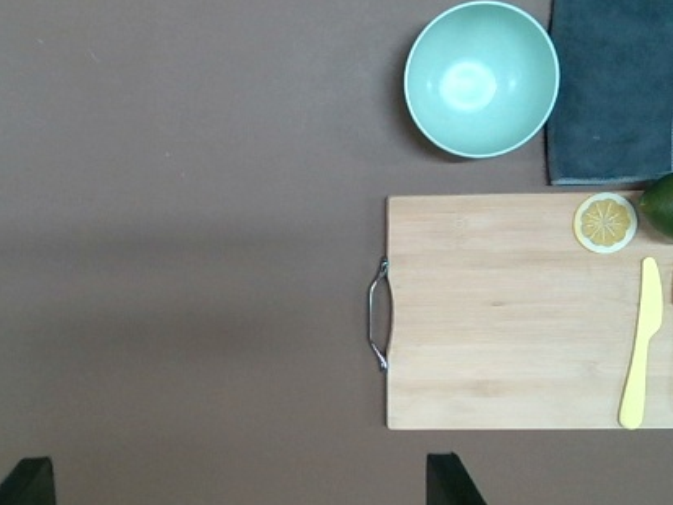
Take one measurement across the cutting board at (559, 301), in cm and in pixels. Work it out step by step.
True span ≈ 24.0 cm
Edge pixels: (559, 191), (559, 429)
Span in pixels = 429 − 191 = 238 px
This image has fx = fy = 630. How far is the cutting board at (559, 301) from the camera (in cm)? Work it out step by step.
Depth = focal length × true span / span in pixels = 630 × 24.0 / 238 = 63.5 cm
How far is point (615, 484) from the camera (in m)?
0.643
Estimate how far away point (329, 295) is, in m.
0.629
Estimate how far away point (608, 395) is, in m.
0.624
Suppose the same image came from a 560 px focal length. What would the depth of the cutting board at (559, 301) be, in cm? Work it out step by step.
Depth = focal length × true span / span in pixels = 560 × 24.0 / 238 = 56.5 cm
